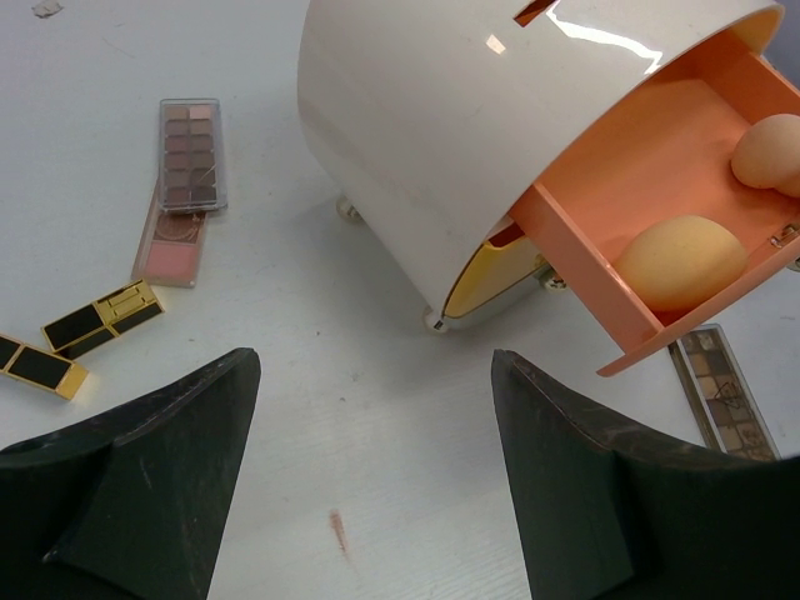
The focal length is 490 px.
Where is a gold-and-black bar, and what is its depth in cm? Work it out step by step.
Position in the image: (104, 319)
Endpoints: (93, 301), (112, 338)
Size in pixels = sqrt((112 - 93)**2 + (338 - 301)**2) = 42 px
Real size ~ 2.9 cm
Distance = focal length * real size / size in pixels = 490 * 2.9 / 42 = 33.8 cm
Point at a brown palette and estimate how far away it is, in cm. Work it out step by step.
Position in the image: (193, 175)
Endpoints: (160, 155), (221, 155)
Size in pixels = 221 - 160 = 61 px
Real size ~ 5.0 cm
Distance = focal length * real size / size in pixels = 490 * 5.0 / 61 = 40.2 cm
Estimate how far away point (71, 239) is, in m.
0.385
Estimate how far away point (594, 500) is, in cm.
7.4
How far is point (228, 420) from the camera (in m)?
0.124
